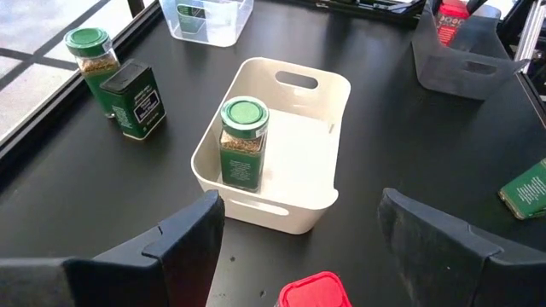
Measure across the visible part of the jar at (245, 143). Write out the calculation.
True size ~ 4.4 cm
Opposite edges: (219, 140), (265, 146)
Size in pixels = sqrt((265 - 219)**2 + (146 - 140)**2) = 46 px
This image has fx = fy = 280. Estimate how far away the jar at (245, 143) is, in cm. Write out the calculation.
Depth = focal length * true size / size in pixels = 280 * 4.4 / 46 = 26.8 cm
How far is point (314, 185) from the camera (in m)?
0.35
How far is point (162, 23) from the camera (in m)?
0.55
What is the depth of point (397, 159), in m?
0.39
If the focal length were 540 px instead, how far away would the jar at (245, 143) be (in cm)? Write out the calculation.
Depth = focal length * true size / size in pixels = 540 * 4.4 / 46 = 51.7 cm
